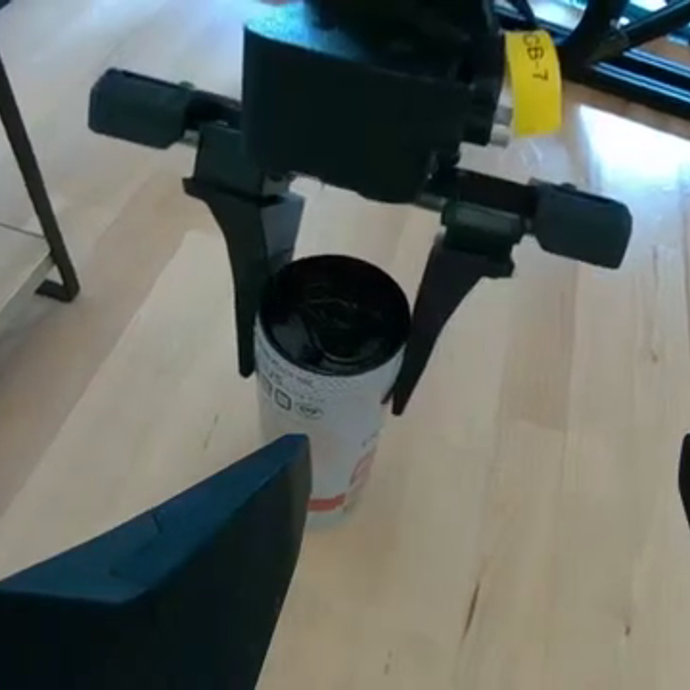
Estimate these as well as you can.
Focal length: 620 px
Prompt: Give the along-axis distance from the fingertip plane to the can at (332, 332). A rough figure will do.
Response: 0.12 m

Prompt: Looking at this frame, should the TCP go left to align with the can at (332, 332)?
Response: Yep

